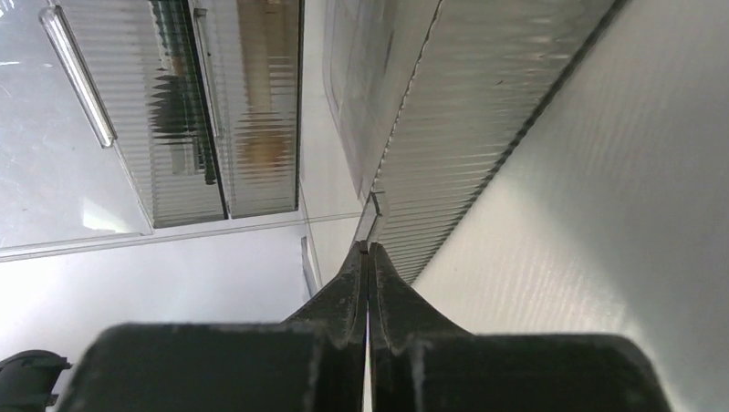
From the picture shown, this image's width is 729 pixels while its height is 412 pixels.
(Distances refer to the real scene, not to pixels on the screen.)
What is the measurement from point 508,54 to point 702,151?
0.05 m

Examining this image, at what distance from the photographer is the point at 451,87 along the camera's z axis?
0.11 meters

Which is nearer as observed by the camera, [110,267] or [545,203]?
[545,203]

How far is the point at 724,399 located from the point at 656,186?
0.05 metres

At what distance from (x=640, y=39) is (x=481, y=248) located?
0.10 meters

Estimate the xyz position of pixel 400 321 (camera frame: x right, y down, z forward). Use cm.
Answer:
(0.7, 2.3, 7.7)

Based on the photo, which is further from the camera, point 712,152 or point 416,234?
point 416,234

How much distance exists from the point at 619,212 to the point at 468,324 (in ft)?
0.33

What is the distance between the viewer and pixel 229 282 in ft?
2.69

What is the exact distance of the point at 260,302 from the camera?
86.9 cm

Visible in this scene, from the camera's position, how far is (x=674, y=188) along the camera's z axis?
3.30 inches

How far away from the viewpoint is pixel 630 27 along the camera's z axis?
89mm

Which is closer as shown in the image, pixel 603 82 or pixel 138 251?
pixel 603 82

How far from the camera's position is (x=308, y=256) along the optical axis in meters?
0.75

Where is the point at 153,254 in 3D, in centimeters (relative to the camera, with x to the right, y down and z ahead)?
(-39.5, 9.2, 74.4)

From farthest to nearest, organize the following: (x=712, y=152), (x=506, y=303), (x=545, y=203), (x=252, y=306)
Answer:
(x=252, y=306) > (x=506, y=303) > (x=545, y=203) > (x=712, y=152)

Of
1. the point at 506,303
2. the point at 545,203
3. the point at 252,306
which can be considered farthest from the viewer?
the point at 252,306

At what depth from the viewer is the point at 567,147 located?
11.2 centimetres

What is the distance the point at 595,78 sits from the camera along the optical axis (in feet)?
0.33

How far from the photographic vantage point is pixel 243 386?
0.03 metres

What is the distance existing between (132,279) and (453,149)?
2.605 feet

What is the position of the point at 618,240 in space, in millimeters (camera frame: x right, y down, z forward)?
(65, 9, 99)

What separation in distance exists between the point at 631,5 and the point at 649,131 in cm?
3.0
